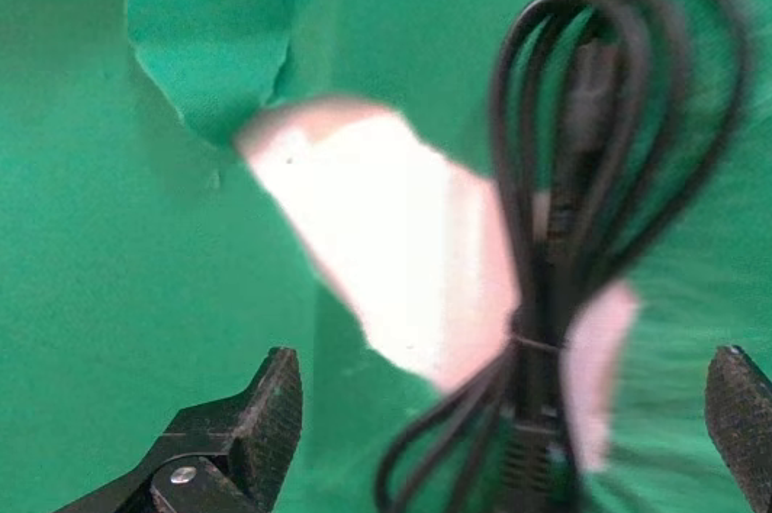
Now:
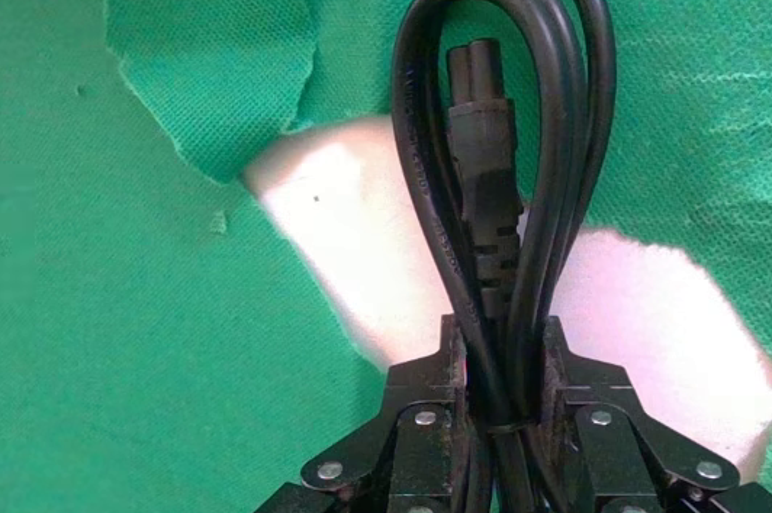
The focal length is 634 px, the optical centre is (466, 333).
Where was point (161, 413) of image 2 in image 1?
[159, 347]
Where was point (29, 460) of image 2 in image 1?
[41, 394]
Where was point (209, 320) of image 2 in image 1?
[202, 264]
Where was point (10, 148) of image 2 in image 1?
[39, 120]
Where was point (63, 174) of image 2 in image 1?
[82, 142]
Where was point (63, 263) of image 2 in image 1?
[79, 217]
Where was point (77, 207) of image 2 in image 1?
[94, 170]
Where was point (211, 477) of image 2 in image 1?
hidden
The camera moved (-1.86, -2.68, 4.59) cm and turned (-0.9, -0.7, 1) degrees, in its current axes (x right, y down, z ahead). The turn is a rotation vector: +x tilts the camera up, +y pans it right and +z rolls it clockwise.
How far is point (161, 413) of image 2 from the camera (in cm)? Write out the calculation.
Same point in image 1: (159, 347)
Lens distortion: small
Without the rotation = (159, 347) rotated by (0.9, 0.7, -1) degrees = (169, 342)
Shift in y = 342 - 413 = -71 px
Pixels from centre = 342 - 333 = 9 px
Depth = (focal length × move down - pixels from centre × move ahead) / shift = (634 × (-2.68) - 9 × 4.59) / (-71) = (-1699.12 - 41.31) / (-71) = -1740.43 / (-71) = 24.5 cm
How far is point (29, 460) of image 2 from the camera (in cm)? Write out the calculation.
Same point in image 1: (41, 394)
Lens distortion: small
Without the rotation = (41, 394) rotated by (0.9, 0.7, -1) degrees = (54, 391)
Shift in y = 391 - 460 = -69 px
Pixels from centre = 391 - 333 = 58 px
Depth = (focal length × move down - pixels from centre × move ahead) / shift = (634 × (-2.68) - 58 × 4.59) / (-69) = (-1699.12 - 266.22) / (-69) = -1965.34 / (-69) = 28.5 cm
